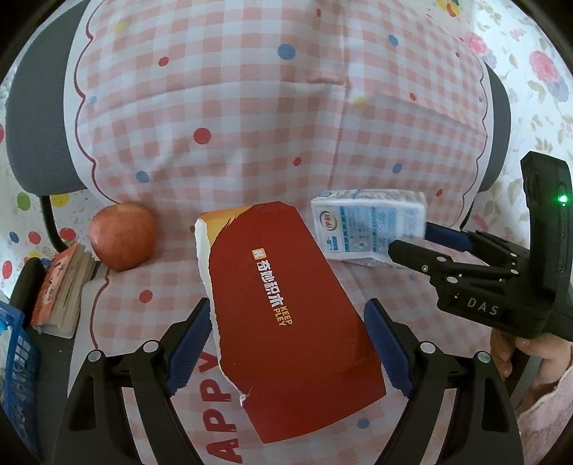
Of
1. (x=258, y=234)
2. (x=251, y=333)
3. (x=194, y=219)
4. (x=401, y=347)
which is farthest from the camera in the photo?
(x=194, y=219)

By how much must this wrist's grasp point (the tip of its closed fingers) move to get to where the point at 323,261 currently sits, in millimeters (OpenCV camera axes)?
(22, -24, 5)

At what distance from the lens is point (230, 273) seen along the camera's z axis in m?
0.124

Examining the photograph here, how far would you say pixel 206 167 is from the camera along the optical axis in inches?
7.11

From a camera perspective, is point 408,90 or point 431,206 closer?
point 408,90

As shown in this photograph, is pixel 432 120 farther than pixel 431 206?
No

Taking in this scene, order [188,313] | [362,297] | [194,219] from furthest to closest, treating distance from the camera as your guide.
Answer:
[194,219], [362,297], [188,313]

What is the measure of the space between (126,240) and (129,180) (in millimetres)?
60

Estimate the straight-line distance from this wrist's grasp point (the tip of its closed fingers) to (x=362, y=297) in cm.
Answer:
9.4

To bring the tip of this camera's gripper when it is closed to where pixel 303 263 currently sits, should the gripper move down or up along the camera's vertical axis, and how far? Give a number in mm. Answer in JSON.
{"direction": "up", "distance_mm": 23}

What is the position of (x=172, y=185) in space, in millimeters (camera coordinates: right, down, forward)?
(-114, -58, 191)

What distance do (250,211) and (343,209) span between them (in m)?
0.081

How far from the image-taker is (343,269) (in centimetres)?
22.5

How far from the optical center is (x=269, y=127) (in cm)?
16.8

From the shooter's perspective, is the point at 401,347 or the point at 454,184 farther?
the point at 454,184

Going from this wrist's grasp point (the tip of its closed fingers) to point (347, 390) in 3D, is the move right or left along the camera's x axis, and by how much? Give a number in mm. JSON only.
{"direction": "right", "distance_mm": 29}

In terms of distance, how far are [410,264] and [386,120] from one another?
15.2cm

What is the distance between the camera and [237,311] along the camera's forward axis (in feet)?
0.359

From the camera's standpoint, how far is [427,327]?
17.5 cm

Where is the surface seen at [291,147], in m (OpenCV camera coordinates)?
(0.003, -0.090, 0.191)

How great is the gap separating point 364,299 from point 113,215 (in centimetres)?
26.1

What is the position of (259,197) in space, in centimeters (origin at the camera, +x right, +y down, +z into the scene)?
(-2.8, -4.6, 21.5)

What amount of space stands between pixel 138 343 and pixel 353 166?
0.888 feet

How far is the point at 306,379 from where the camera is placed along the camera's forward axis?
90 mm

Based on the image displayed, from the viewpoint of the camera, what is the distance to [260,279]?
0.123 m

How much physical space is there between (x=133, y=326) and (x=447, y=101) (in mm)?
431

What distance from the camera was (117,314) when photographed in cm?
14.9
